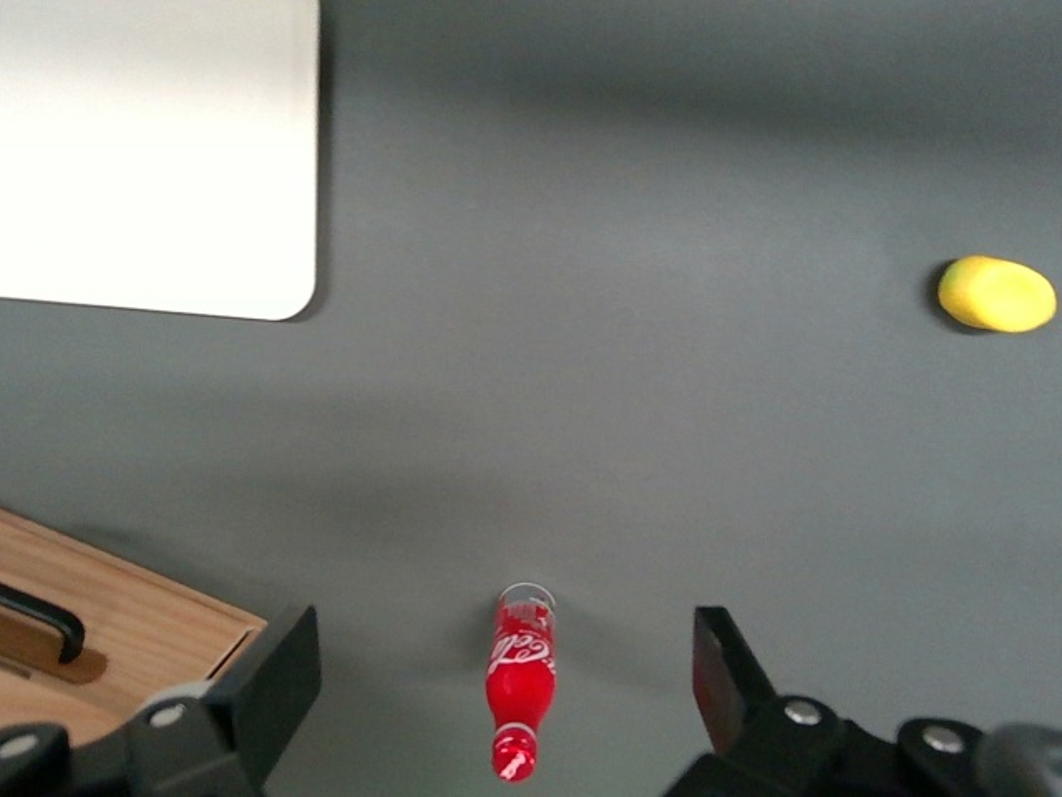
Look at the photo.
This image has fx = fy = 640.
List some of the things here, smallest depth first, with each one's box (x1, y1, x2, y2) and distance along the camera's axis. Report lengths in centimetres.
1. red coca-cola bottle: [486, 583, 556, 782], 46.0 cm
2. yellow lemon: [938, 256, 1057, 332], 47.8 cm
3. white rectangular board: [0, 0, 320, 320], 50.3 cm
4. wooden drawer box: [0, 510, 266, 744], 50.5 cm

